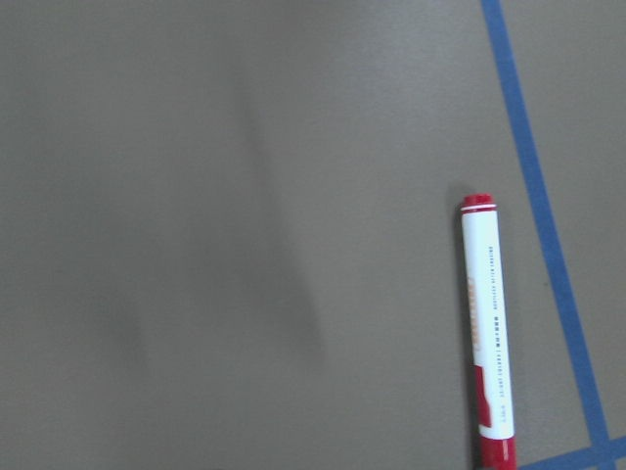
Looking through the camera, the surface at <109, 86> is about 8.4 inches away.
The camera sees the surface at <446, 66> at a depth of 8.9 inches.
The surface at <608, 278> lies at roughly 9.0 inches from the camera.
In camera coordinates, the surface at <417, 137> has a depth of 8.8 inches.
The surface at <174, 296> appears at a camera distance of 8.3 inches.
